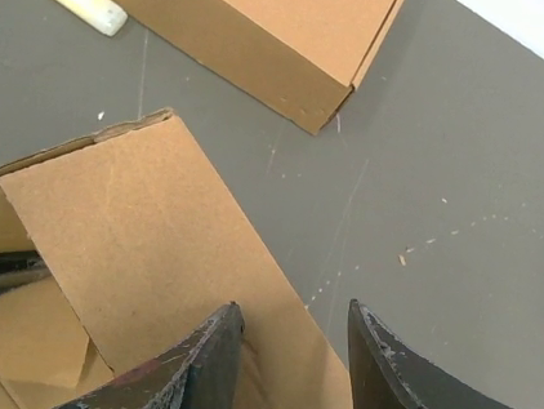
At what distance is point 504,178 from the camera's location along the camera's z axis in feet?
1.509

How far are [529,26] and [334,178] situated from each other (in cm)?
31.5

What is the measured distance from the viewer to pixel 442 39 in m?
0.495

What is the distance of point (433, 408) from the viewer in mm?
73

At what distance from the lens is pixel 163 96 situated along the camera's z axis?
37.1 cm

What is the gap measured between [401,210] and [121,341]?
0.310 metres

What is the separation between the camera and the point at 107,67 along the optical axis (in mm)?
365

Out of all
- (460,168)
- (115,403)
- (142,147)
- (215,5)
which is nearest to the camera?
(115,403)

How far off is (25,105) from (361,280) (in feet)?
0.843

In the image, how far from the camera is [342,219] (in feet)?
1.264

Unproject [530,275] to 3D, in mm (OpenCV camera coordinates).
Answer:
(229, 62, 430)

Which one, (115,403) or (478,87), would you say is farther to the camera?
(478,87)

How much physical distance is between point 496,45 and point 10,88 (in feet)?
1.475

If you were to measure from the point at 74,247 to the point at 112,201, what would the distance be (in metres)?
0.017

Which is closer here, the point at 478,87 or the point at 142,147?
the point at 142,147

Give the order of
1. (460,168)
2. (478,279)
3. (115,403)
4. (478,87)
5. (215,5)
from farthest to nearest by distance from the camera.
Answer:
(478,87) > (460,168) > (478,279) > (215,5) > (115,403)

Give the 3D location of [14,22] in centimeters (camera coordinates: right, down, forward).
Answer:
(-17.0, -12.0, 35.4)

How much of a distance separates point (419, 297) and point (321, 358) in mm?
251

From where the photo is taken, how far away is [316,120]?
389mm

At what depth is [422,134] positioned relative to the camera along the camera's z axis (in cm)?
44.3

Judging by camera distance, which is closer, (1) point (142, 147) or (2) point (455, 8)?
(1) point (142, 147)

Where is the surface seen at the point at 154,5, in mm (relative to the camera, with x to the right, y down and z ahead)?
(-81, -137, 367)

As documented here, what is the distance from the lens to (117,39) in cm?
37.6
